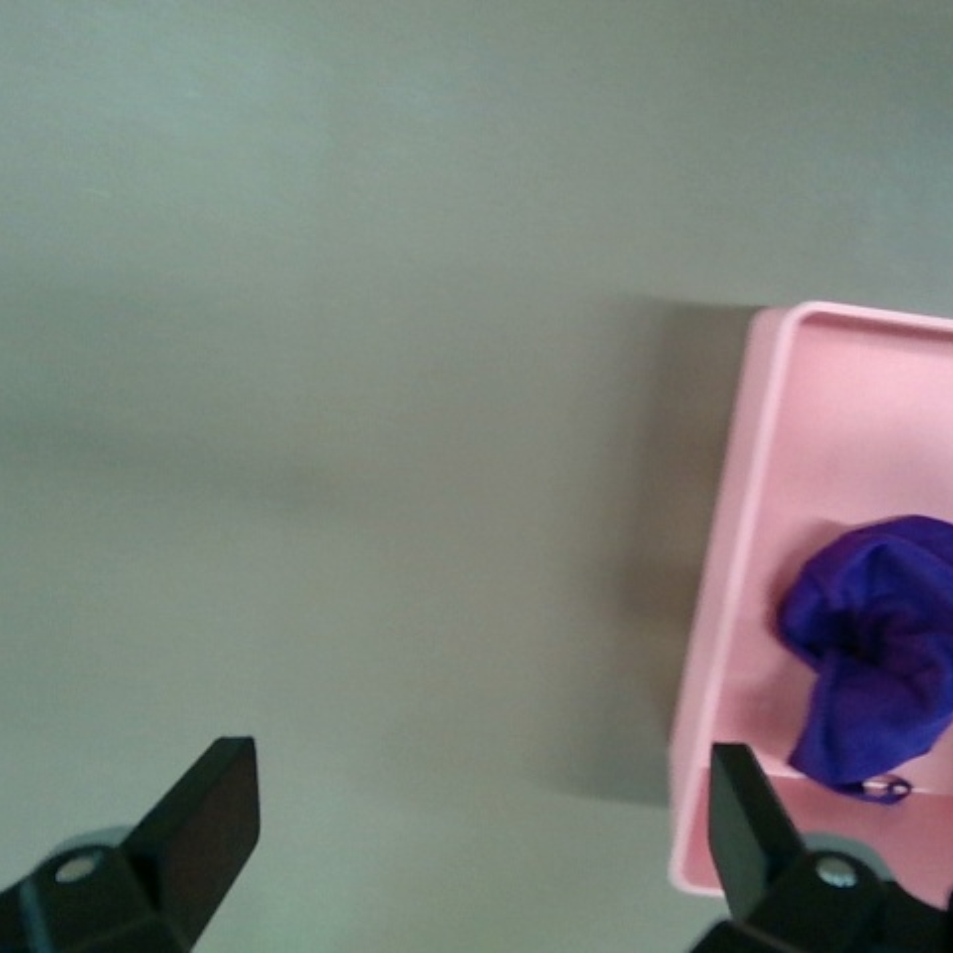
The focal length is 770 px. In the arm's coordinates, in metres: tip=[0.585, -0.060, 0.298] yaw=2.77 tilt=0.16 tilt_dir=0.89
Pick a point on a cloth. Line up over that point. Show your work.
Cloth: pixel (884, 646)
Spot straight below the gripper: (544, 445)
Offset right in the image ≈ 0.194 m
Offset up in the image ≈ -0.107 m
Image right, in the arm's axes = (cos(yaw), sin(yaw)) = (cos(2.77), sin(2.77)) = (-0.932, 0.363)
Image up, in the arm's axes = (-sin(yaw), cos(yaw)) = (-0.363, -0.932)
Move = offset right × image right + offset up × image up = 0.194 × (-0.932, 0.363) + (-0.107) × (-0.363, -0.932) = (-0.142, 0.170) m
New position = tip + move = (0.585, -0.060) + (-0.142, 0.170) = (0.443, 0.110) m
Length of the move = √((-0.142)² + 0.170²) = 0.222 m
Lined up to begin with (within 0.02 m)? 0.222 ≥ 0.02, so no
